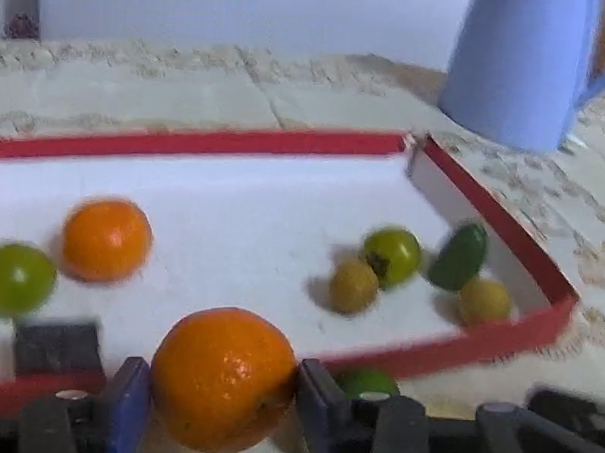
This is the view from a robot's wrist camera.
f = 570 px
> For the dark green oval fruit at (461, 259) to be deleted by the crop, which half of the frame should be trimmed off, left or right?
(a) left (b) right
b
> As the camera sees it, on which side, right or left, is the dark green oval fruit at (461, 259) free to be touched without a sideways swipe also catching the green tomato-like fruit at (13, 280)?
(a) left (b) right
b
> Suppose the robot picks up the green tomato-like fruit at (13, 280), then the orange at (107, 234). Which way does its hand move between the picks, right or left?
(a) right (b) left
a
> Suppose a camera move to centre the orange at (107, 234) is too large. Which side of centre will the orange at (107, 234) end up on, left or right?
(a) right (b) left
a
